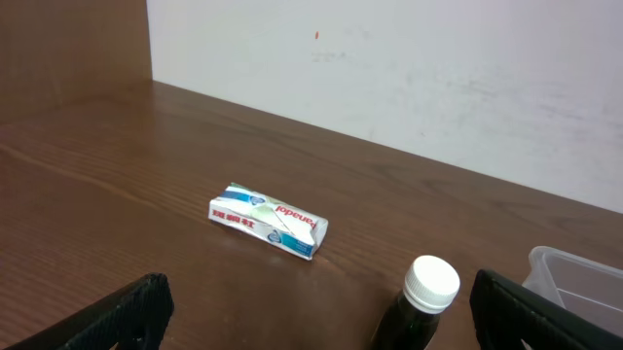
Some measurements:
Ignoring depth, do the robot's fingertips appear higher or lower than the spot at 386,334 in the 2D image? The robot's fingertips are higher in the 2D image.
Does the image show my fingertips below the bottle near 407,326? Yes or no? No.
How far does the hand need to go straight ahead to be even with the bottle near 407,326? In the gripper's forward direction, the gap from the tips to the bottle near 407,326 measures 6.2 centimeters.
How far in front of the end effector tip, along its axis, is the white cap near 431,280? The gripper's remaining advance to be level with the white cap near 431,280 is 6.7 centimeters.
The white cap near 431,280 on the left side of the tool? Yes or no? No
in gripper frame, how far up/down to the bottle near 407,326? For the arm to point straight at the bottle near 407,326, its up/down shift in gripper coordinates is 9.5 centimeters down.
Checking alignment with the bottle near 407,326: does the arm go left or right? Horizontally, the bottle near 407,326 is offset from the gripper to the right.
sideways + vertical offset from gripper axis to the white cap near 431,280 The in-plane displacement from the gripper axis to the white cap near 431,280 amounts to 6.9 centimeters right and 6.3 centimeters down.
